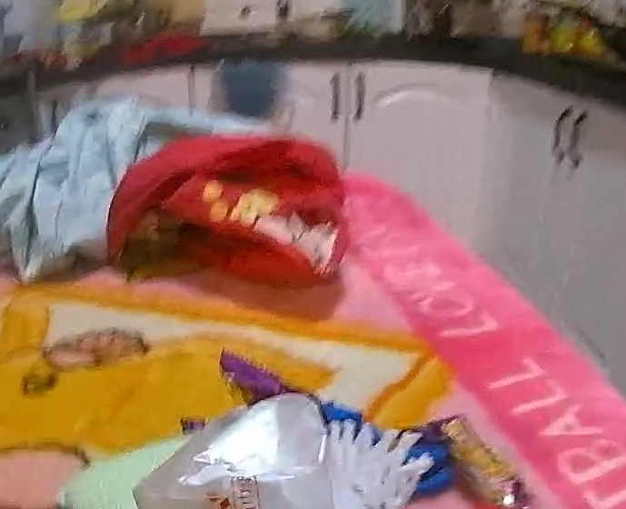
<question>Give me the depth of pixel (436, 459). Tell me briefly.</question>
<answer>The camera sees pixel (436, 459) at a depth of 10.5 inches.</answer>
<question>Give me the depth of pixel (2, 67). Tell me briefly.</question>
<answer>The camera sees pixel (2, 67) at a depth of 46.1 inches.</answer>
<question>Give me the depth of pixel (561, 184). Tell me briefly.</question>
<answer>The camera sees pixel (561, 184) at a depth of 47.2 inches.</answer>
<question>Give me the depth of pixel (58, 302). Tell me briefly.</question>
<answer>The camera sees pixel (58, 302) at a depth of 18.2 inches.</answer>
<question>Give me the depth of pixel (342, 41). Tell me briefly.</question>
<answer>The camera sees pixel (342, 41) at a depth of 59.8 inches.</answer>
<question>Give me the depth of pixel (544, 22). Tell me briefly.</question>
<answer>The camera sees pixel (544, 22) at a depth of 71.9 inches.</answer>
